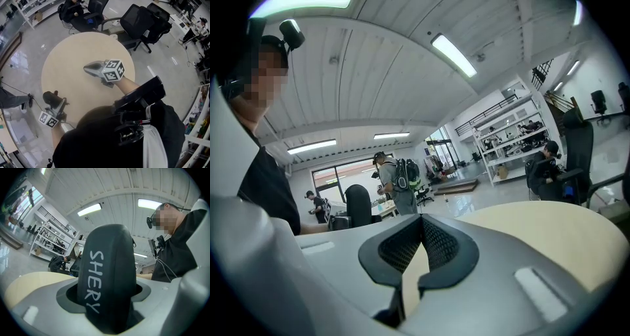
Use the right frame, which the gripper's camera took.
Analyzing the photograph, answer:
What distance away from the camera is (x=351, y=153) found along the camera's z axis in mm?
3570

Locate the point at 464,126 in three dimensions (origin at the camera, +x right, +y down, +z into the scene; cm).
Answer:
(292.2, -254.2, 594.3)

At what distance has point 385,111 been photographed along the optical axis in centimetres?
233.0

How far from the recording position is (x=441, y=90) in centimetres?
220.6

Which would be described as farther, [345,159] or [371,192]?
[371,192]

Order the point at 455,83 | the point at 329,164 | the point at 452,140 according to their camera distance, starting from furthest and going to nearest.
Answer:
the point at 452,140, the point at 329,164, the point at 455,83

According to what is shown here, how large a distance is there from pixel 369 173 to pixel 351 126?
8.561 feet

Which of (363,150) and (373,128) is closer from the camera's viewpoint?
(373,128)

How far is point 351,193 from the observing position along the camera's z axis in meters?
0.228

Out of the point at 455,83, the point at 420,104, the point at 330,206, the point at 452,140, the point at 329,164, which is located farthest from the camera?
the point at 452,140

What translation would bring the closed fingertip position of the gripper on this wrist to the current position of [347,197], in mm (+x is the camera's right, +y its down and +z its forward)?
(-187, 32, 118)

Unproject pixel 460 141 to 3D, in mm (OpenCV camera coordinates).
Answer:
(2595, -1582, 6082)

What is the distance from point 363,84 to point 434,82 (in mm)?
1492

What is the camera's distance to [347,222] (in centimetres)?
18.6

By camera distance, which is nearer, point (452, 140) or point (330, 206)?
point (330, 206)

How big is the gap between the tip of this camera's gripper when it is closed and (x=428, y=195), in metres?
4.411

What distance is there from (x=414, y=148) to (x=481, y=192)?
397.1cm

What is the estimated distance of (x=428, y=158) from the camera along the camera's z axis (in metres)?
5.488

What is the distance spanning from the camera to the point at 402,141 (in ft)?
15.906

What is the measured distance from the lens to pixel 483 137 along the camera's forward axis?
239.6 centimetres

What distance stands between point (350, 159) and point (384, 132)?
6.235ft

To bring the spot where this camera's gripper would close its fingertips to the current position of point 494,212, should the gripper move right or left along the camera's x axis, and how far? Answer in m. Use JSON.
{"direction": "right", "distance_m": 0.512}

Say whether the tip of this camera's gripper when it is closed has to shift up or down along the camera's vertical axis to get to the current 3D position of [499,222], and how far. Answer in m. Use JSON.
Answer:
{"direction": "down", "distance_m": 0.279}

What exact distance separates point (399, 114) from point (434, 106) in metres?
1.130

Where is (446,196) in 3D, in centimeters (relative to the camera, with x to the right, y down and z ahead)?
(99.9, 113.7, 352.4)

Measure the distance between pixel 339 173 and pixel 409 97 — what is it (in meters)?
3.850

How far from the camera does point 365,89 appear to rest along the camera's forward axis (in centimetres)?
143.6
